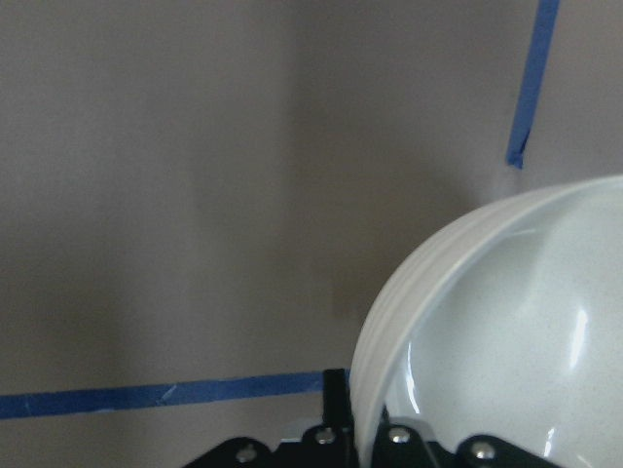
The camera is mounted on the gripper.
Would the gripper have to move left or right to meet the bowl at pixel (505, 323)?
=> right
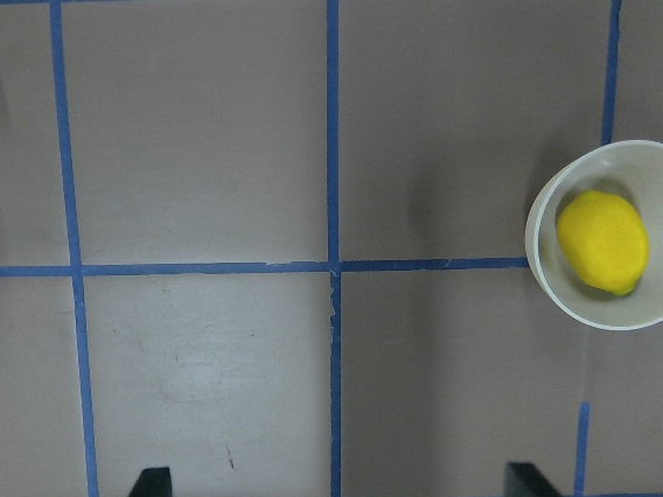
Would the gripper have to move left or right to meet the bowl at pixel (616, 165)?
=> right
